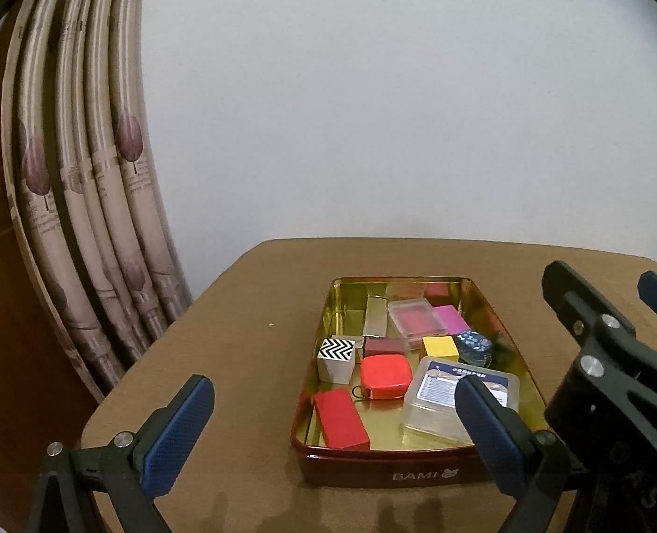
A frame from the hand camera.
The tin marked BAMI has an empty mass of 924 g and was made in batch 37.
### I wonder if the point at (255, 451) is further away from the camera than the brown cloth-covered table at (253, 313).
no

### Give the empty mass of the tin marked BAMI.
The empty mass of the tin is 924 g.

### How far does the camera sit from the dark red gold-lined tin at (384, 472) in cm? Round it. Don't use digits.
thirteen centimetres

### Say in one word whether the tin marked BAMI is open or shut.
Open

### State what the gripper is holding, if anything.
The gripper isn't holding anything.

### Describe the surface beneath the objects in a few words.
A plain brown tabletop

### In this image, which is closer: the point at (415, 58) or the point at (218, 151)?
the point at (415, 58)

